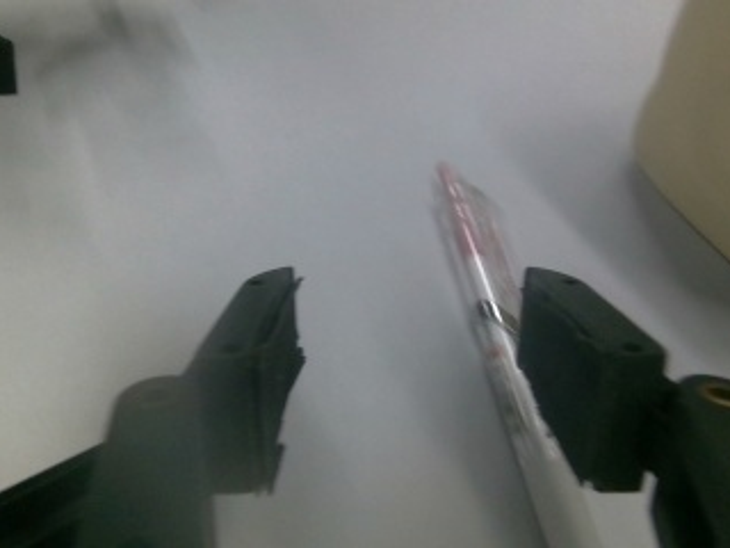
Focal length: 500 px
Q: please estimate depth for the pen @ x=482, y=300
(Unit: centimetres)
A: 14.7 centimetres
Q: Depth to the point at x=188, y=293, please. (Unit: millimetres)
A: 164 millimetres
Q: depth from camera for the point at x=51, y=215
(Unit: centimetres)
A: 19.1 centimetres
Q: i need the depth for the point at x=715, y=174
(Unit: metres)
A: 0.126 metres
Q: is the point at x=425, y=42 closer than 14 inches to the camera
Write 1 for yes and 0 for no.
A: 1
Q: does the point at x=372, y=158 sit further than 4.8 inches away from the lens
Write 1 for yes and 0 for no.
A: 1
